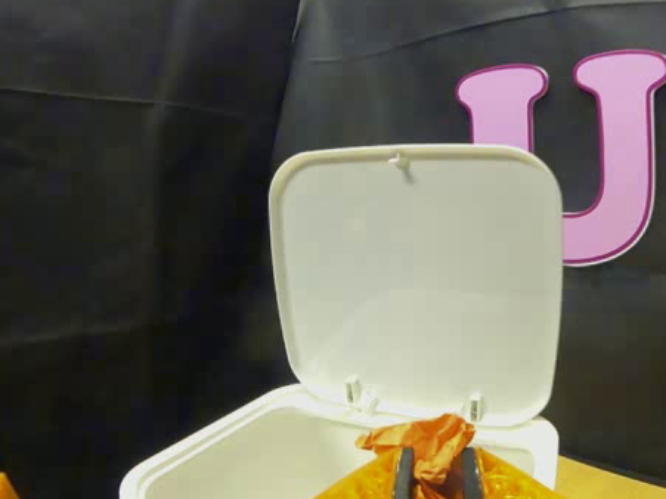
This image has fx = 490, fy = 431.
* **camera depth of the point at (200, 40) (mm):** 889
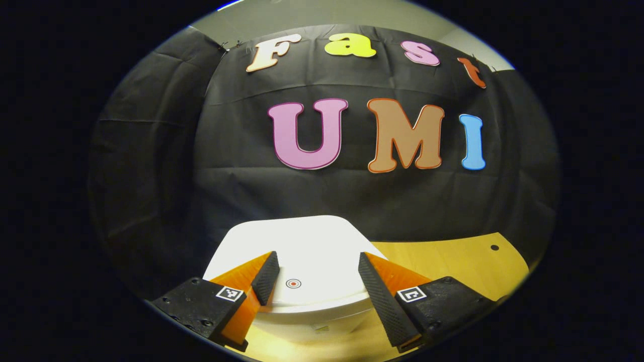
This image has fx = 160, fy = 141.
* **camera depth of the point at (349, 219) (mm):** 628
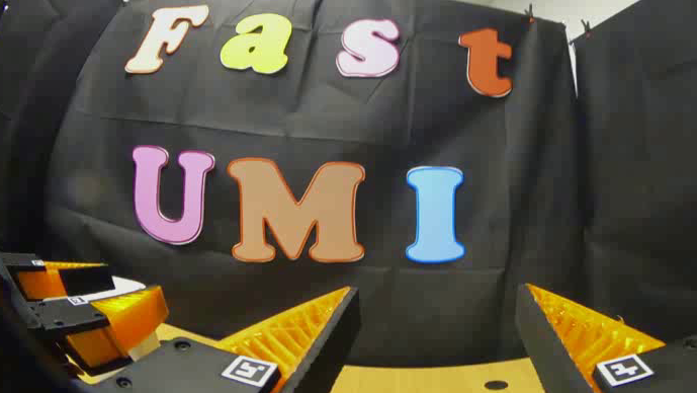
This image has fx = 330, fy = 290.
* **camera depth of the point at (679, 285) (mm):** 486
